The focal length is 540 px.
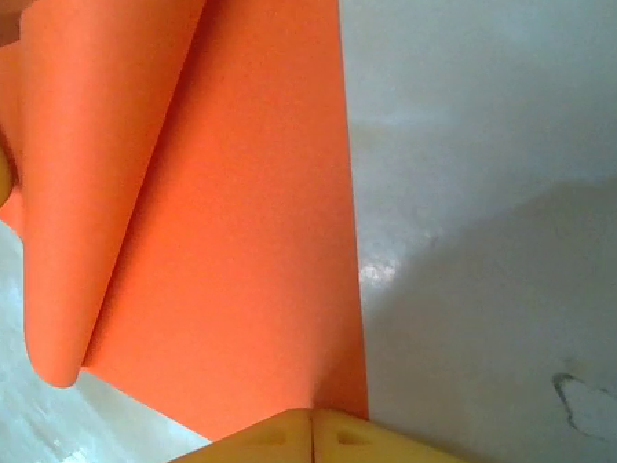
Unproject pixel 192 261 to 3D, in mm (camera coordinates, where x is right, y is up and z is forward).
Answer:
(-21, -5, 98)

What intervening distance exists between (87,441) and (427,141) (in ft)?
0.506

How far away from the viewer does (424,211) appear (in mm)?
67

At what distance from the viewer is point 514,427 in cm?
6.9

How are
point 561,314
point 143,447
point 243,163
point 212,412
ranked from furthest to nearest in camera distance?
1. point 143,447
2. point 212,412
3. point 243,163
4. point 561,314

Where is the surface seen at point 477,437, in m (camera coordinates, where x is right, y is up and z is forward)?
(0.023, -0.028, 0.073)

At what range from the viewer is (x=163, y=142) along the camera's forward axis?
9.0 cm

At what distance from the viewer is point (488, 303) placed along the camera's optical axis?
65 millimetres

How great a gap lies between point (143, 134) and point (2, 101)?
36mm

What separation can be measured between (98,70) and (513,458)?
0.074m

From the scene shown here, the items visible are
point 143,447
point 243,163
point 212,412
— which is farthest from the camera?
point 143,447

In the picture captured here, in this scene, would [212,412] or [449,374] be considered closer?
[449,374]

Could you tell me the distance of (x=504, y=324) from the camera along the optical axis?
2.55 inches

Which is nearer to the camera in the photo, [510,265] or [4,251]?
[510,265]

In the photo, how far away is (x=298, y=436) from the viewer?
0.079 meters

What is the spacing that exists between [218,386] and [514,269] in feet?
0.222

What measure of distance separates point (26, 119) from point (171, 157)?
2.2 cm

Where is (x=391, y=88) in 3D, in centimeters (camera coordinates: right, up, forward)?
(1.0, 1.7, 6.4)

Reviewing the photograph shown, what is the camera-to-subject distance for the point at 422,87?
0.061m

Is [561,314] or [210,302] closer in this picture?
[561,314]

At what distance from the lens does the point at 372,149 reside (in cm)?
6.8

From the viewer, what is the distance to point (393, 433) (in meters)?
0.080

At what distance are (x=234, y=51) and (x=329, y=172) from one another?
21mm
